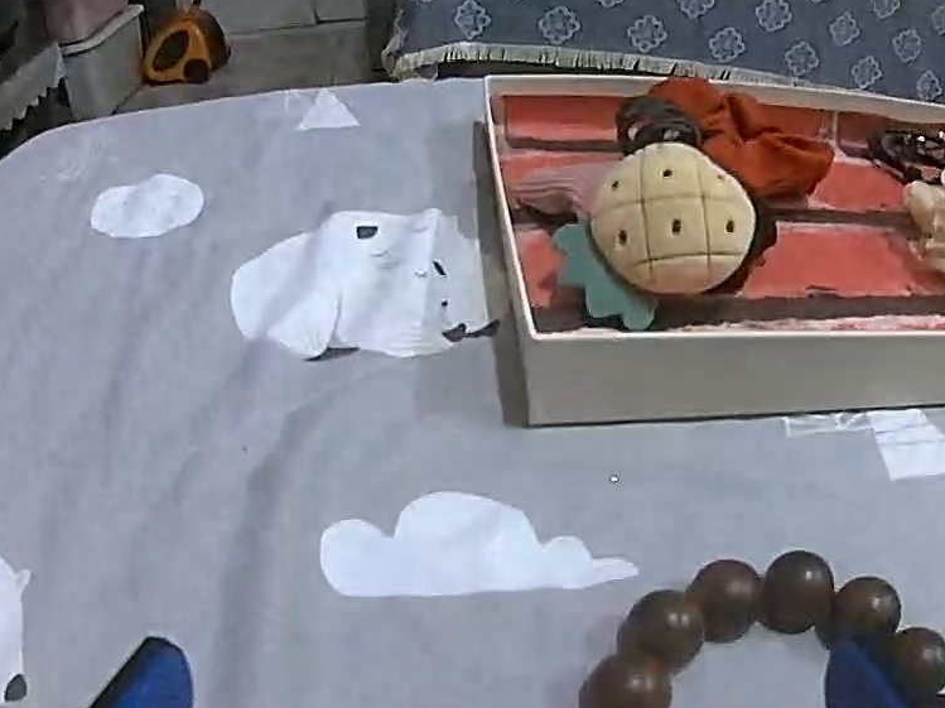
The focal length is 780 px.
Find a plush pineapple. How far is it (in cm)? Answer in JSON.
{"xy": [674, 221], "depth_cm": 26.2}
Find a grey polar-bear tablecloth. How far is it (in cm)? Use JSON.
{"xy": [251, 467], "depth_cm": 22.8}
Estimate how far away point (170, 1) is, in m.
2.598
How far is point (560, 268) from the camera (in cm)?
28.4
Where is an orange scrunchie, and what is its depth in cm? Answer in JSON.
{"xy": [756, 133], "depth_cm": 36.7}
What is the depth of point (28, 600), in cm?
18.7
